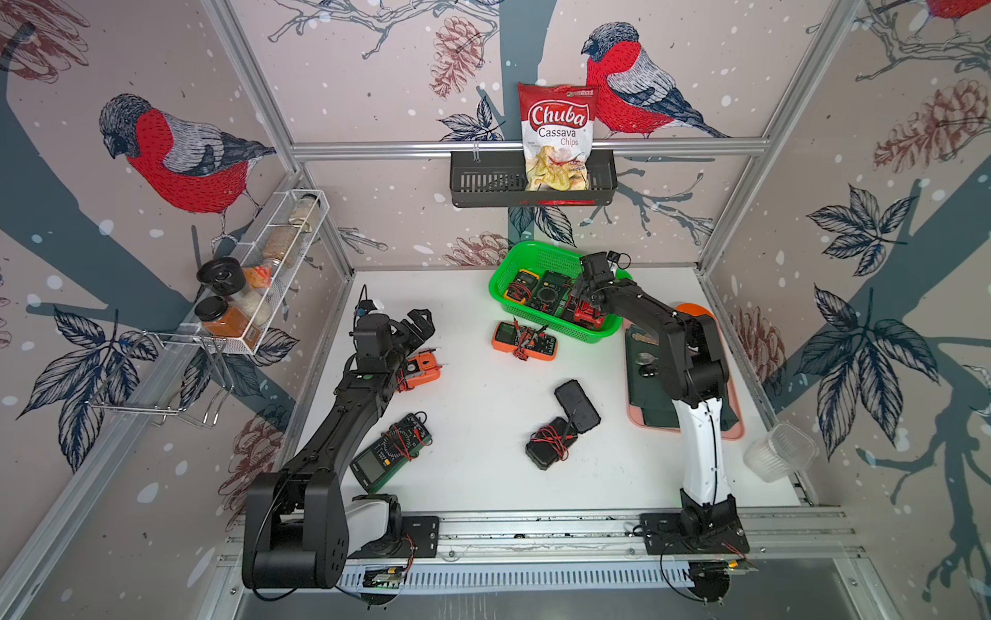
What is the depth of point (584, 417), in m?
0.871
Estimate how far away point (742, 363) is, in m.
1.060
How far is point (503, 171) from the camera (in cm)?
96.8
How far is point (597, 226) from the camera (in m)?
1.185
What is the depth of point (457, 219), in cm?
114.8
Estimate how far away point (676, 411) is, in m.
0.637
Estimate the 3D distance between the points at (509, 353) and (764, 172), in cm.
82.1
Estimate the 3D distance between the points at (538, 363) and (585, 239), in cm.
46.6
